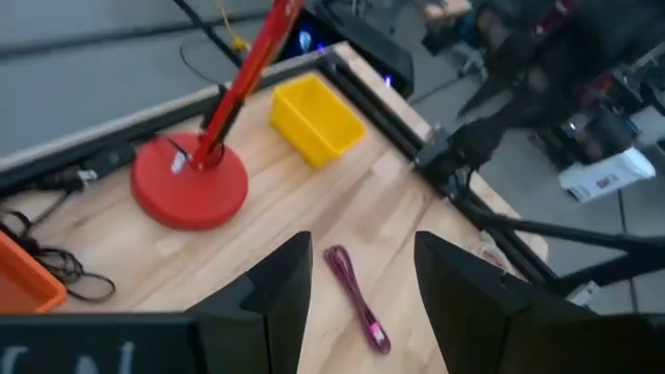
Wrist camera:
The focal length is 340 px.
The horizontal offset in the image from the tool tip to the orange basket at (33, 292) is 288 millimetres left.
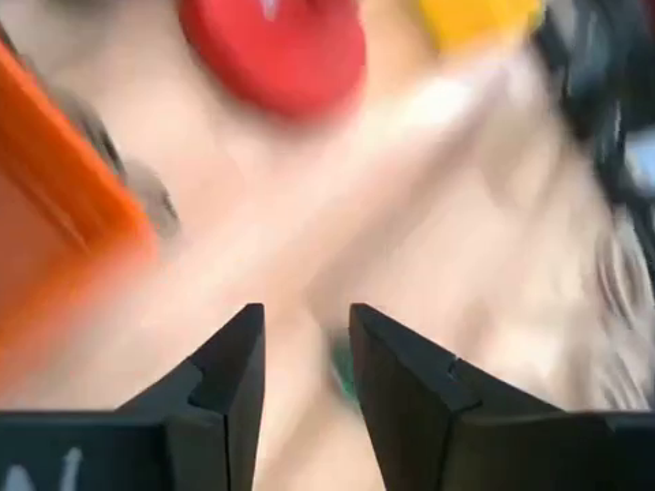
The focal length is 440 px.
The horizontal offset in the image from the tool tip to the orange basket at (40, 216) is 116 millimetres left.
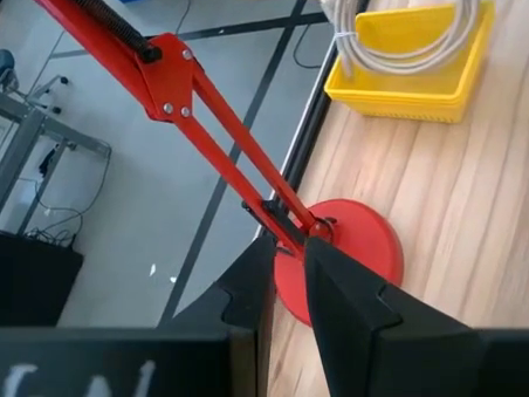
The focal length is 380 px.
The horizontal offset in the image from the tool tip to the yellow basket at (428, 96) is 156 millimetres right.
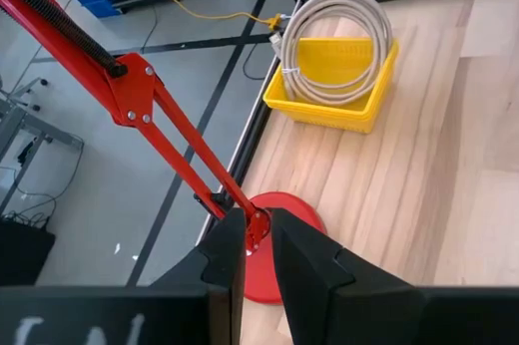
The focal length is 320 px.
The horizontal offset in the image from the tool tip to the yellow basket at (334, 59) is 138 millimetres right.
